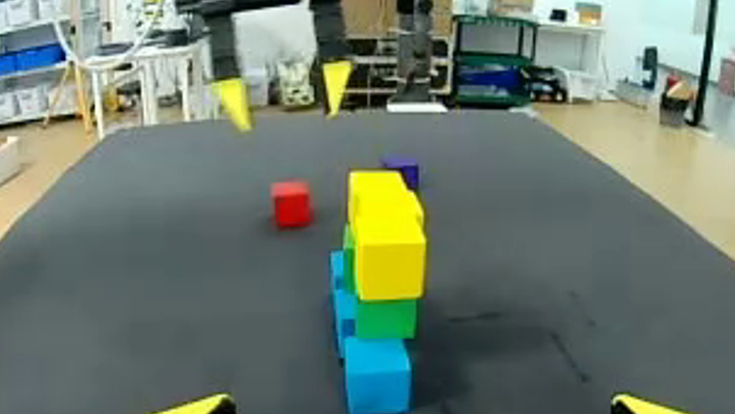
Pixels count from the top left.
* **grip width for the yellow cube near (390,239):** 3.0 cm
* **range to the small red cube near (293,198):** 42.1 cm
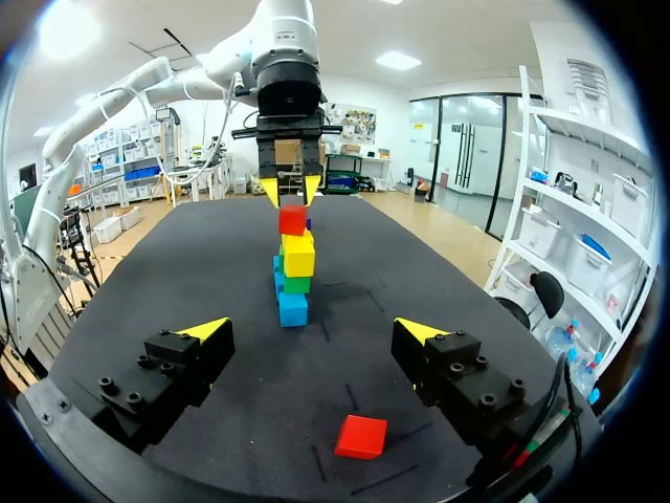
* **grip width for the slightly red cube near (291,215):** 3.0 cm
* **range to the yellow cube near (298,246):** 23.7 cm
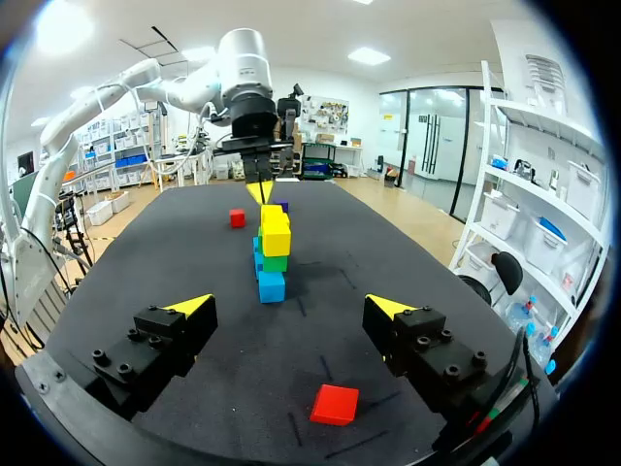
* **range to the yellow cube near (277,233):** 22.6 cm
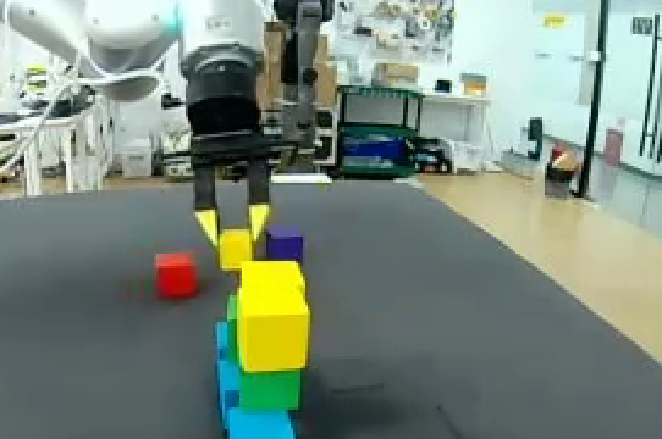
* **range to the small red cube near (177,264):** 42.2 cm
